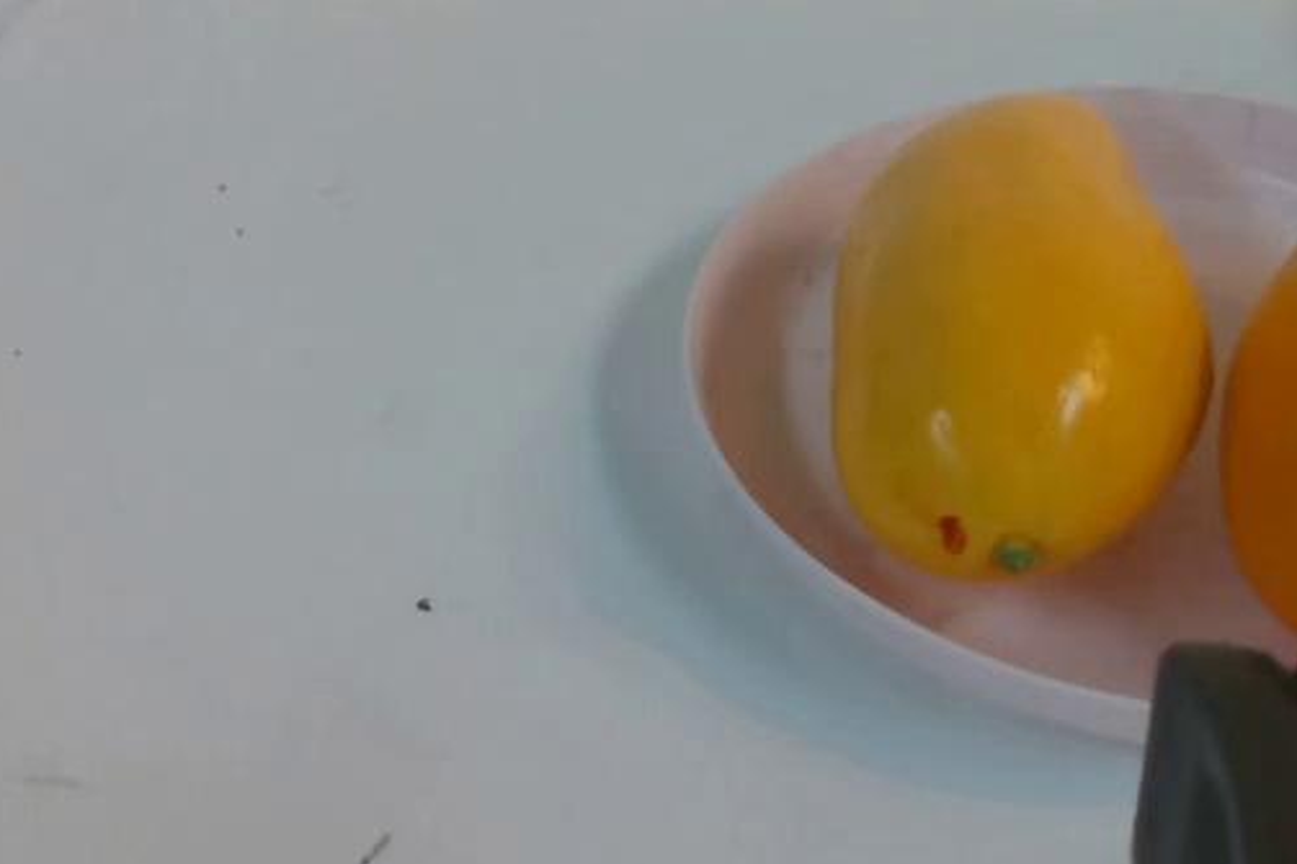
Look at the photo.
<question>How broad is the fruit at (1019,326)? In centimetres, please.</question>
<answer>6.1cm</answer>
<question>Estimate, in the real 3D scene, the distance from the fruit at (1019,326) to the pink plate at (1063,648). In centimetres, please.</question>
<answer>6.1cm</answer>
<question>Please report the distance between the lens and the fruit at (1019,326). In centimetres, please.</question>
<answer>24.5cm</answer>
